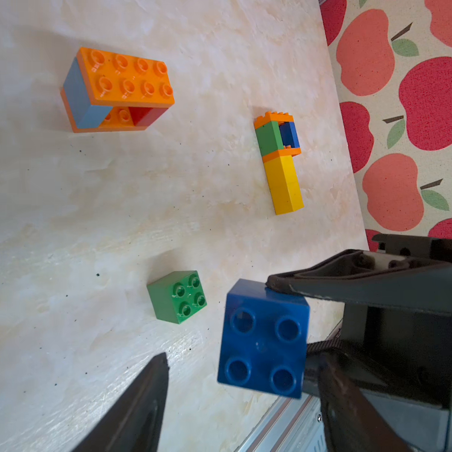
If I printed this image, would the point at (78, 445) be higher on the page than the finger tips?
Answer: no
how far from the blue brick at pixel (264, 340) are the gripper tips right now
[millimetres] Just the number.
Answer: 13
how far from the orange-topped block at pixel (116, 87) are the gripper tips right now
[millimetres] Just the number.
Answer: 184
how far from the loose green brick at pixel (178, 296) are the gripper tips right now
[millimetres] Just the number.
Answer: 124
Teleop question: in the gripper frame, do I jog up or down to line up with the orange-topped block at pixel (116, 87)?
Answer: up
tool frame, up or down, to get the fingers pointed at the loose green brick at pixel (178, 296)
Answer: down
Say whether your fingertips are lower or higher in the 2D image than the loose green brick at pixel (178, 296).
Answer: lower
